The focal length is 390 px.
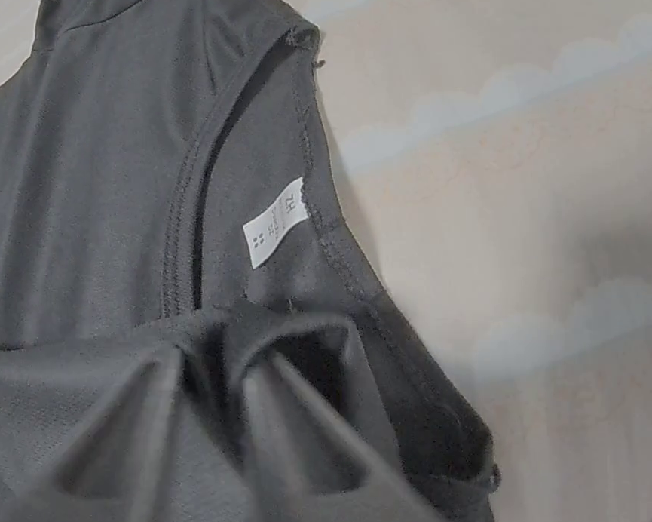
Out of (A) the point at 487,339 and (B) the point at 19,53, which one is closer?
(A) the point at 487,339

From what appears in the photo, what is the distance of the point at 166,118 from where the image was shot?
0.532 feet

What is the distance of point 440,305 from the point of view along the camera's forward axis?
12.3 cm

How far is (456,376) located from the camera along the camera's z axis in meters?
0.118

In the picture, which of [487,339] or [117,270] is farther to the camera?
[117,270]

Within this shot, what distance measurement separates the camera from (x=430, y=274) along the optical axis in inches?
4.96

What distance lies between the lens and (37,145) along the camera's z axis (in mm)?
190

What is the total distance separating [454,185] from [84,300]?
156 millimetres

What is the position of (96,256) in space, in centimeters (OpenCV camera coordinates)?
(-10.2, 0.3, 15.8)

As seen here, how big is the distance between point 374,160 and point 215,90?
8.2cm

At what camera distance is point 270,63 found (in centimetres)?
15.7

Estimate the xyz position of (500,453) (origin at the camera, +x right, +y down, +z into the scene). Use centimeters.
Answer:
(5.0, 5.4, 10.9)

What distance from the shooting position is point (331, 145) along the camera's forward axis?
0.145 m

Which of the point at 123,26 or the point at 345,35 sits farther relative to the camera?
the point at 123,26

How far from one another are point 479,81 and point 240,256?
10.7 cm

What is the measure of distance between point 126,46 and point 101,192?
101 mm

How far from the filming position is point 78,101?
190 mm

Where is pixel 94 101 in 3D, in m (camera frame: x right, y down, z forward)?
(-0.132, -0.089, 0.185)

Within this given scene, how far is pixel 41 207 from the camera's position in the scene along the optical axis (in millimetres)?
178

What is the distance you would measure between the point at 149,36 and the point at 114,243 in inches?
4.99

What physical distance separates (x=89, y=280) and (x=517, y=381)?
0.541 feet

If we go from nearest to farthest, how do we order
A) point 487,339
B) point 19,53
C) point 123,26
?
point 487,339
point 123,26
point 19,53

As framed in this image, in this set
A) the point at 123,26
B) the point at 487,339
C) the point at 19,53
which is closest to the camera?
the point at 487,339
